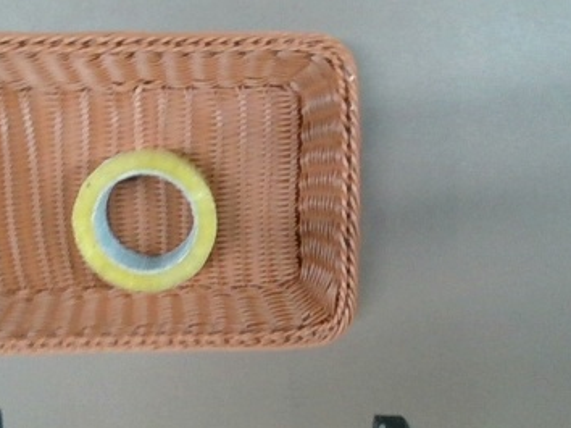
Q1. If the left and right halves of the photo were swapped, would the tape end up in the left half?
1) no
2) yes
A1. 1)

Q2. In a smallest-to-largest lineup, would putting the basket at column 10, row 115 before the tape be a mistake?
1) no
2) yes
A2. 2)

